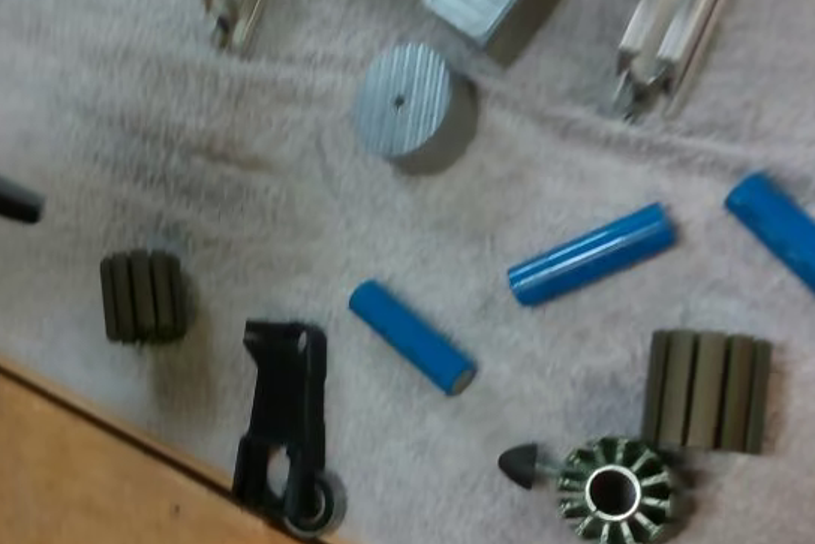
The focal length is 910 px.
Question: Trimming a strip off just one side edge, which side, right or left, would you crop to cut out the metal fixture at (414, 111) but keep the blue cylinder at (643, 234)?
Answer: left

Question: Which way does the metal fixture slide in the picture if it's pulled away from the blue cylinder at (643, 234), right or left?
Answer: left

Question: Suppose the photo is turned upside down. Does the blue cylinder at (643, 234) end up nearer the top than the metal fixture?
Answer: yes

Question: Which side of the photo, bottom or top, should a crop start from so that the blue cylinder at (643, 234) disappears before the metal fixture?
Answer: bottom

